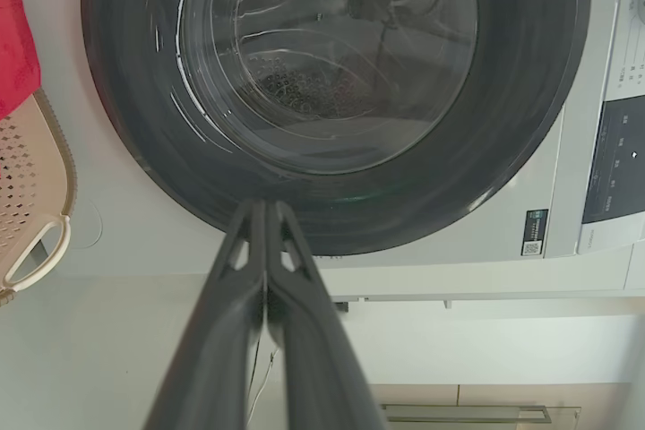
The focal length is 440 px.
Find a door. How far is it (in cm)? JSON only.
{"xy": [335, 33], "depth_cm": 48.8}
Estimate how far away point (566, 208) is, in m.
0.49
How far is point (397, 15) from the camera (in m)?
0.46
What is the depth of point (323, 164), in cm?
52.5
